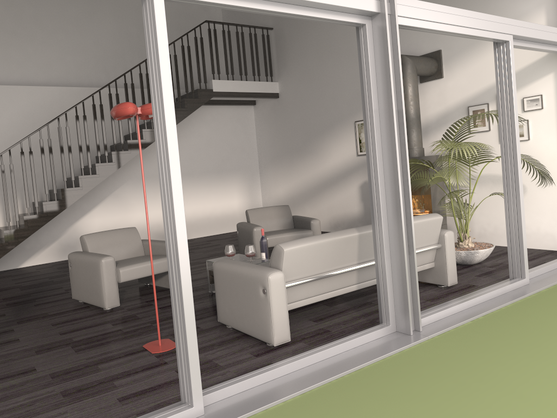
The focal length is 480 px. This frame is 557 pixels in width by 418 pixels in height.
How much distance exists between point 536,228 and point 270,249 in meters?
3.70

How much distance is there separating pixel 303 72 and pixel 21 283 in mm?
5864

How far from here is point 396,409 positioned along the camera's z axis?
93.8 inches

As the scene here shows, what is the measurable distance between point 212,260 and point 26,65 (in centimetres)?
638

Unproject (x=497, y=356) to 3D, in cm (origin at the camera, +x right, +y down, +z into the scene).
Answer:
(131, 100, 290)

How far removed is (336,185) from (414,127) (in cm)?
249

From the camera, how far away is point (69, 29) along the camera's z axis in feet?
30.9

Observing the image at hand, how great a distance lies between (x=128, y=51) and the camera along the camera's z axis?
10.1 m

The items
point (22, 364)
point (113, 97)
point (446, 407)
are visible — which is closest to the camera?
point (446, 407)

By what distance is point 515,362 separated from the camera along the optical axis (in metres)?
2.79

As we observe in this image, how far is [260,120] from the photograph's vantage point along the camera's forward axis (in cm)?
1046

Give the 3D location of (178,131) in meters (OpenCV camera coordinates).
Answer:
(-1.99, -1.16, 9.61)

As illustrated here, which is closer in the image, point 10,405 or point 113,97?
point 10,405

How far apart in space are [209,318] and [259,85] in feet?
20.4

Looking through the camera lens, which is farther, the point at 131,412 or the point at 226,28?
the point at 226,28

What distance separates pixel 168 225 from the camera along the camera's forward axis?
2.45 meters

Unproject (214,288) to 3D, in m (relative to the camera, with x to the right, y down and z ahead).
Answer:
(-0.68, 1.04, 5.12)

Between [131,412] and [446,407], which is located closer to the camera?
[446,407]

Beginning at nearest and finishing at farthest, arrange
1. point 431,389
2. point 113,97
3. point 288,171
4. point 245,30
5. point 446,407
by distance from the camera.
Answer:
point 446,407
point 431,389
point 113,97
point 288,171
point 245,30

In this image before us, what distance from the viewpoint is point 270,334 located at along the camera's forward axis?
10.8 ft

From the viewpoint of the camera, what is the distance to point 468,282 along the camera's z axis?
4.59 metres

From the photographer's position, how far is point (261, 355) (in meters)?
3.23

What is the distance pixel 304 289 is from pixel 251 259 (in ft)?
4.34
